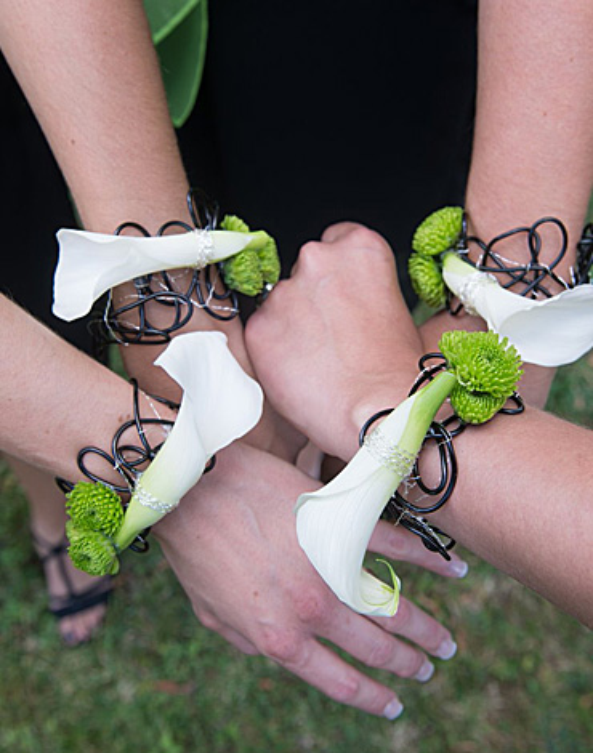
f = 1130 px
Please tell me the depth of the white calla lily flower seen at (366, 500) as seen from the camera. About 44.2 cm
